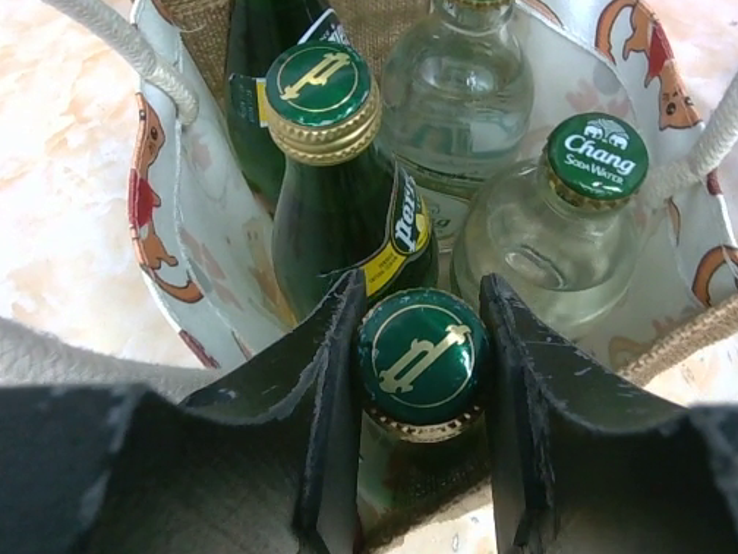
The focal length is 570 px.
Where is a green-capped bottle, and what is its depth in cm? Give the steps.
Location: (280, 9)
Opposite edges: (228, 38), (340, 27)
Size in pixels = sqrt((340 - 228)**2 + (38 - 27)**2) = 113 px
Real size ~ 4.1 cm
Distance from the camera = focal length * real size / size in pixels = 570 * 4.1 / 113 = 20.7 cm
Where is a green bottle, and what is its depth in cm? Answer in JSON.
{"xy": [423, 356], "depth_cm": 9.2}
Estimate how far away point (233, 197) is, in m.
0.247
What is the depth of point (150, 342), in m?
0.288
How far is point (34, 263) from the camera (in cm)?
30.4
